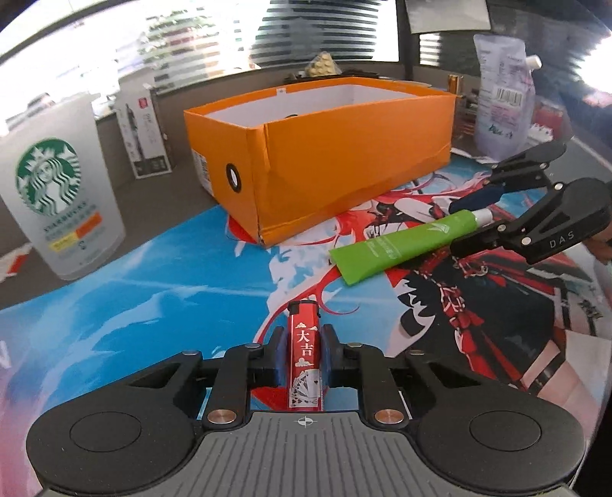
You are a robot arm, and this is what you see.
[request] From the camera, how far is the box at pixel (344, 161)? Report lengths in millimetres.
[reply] 230mm.
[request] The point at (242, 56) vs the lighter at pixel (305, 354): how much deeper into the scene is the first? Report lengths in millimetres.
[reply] 305mm.
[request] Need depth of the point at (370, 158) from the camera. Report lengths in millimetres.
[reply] 247mm.
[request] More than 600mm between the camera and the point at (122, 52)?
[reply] No.
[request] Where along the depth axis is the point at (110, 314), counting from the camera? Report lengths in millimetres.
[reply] 197mm.
